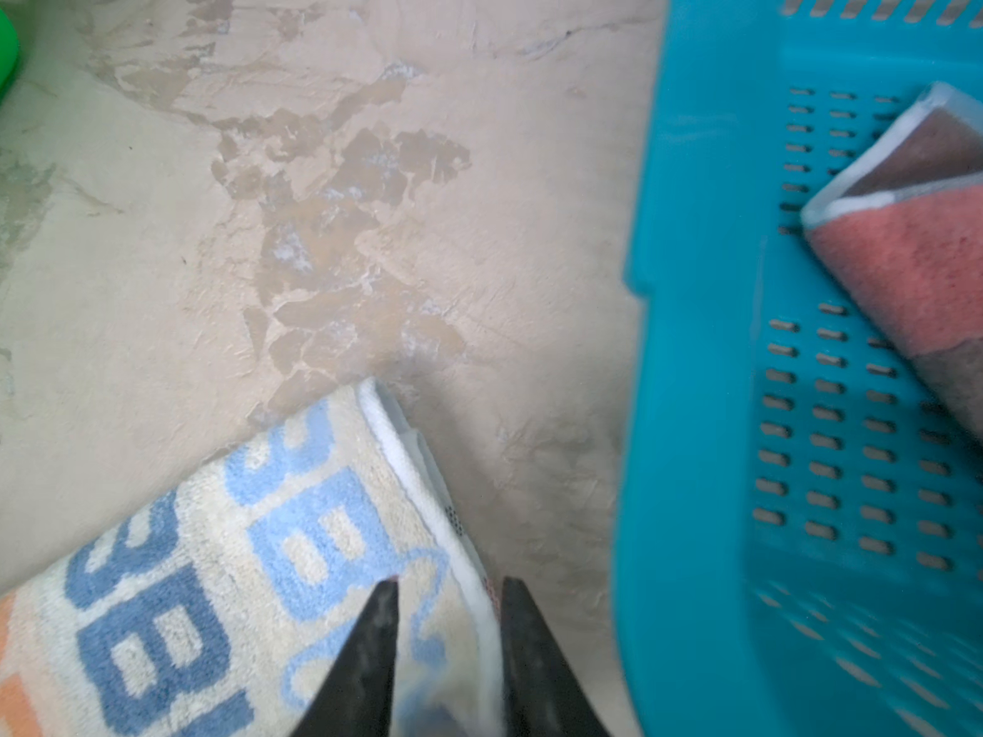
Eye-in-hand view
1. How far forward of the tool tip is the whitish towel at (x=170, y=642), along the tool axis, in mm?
18 millimetres
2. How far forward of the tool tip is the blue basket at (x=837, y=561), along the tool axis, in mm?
28 millimetres
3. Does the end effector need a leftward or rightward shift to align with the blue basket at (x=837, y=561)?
Right
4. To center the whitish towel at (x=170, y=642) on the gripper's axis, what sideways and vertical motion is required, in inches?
Left 3.3 inches, then down 1.5 inches
